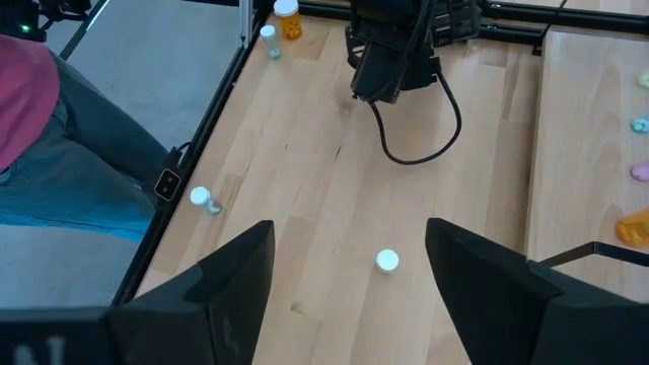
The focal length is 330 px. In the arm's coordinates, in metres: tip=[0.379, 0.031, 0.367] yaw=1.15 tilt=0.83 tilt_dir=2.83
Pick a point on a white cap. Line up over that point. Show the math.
White cap: pixel (386, 260)
Spot straight below the gripper: (365, 314)
Gap right in the image ≈ 0.029 m
Gap up in the image ≈ 0.057 m
Image right, in the arm's axes = (cos(yaw), sin(yaw)) = (cos(1.15), sin(1.15)) = (0.408, 0.913)
Image up, in the arm's axes = (-sin(yaw), cos(yaw)) = (-0.913, 0.408)
Move = gap right * image right + gap up * image up = 0.029 * (0.408, 0.913) + 0.057 * (-0.913, 0.408) = (-0.040, 0.050) m
New position = tip + move = (0.379, 0.031) + (-0.040, 0.050) = (0.339, 0.081) m
Length of the move = sqrt((-0.040)^2 + 0.050^2) = 0.064 m
Lined up to begin with (within 0.02 m)? 0.064 >= 0.02, so no
